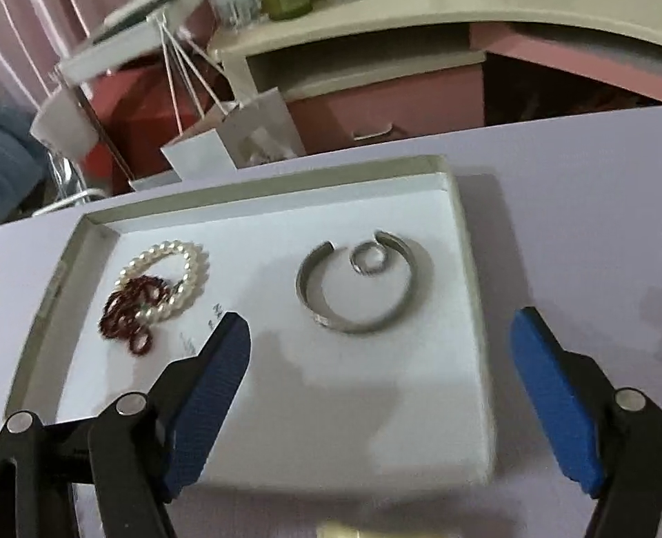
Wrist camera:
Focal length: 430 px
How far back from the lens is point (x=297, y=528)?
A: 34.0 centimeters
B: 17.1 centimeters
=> B
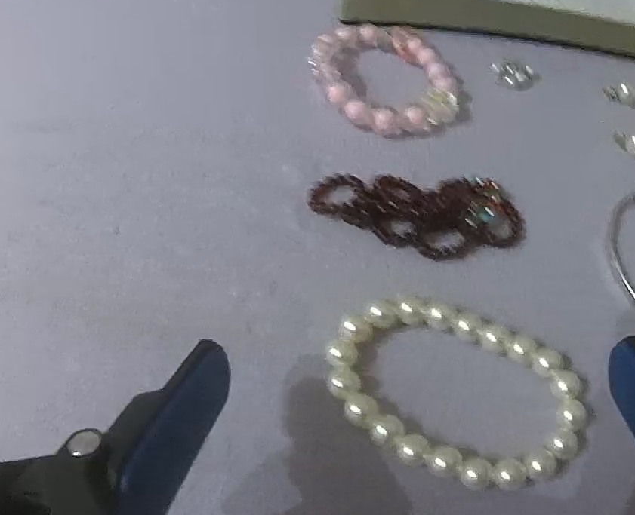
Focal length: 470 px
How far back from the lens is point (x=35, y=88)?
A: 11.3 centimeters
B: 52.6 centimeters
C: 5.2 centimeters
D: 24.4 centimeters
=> D
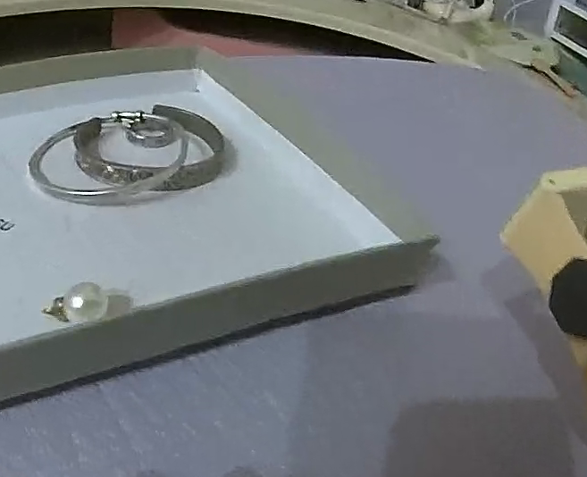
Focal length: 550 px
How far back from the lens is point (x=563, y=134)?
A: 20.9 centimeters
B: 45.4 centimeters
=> B
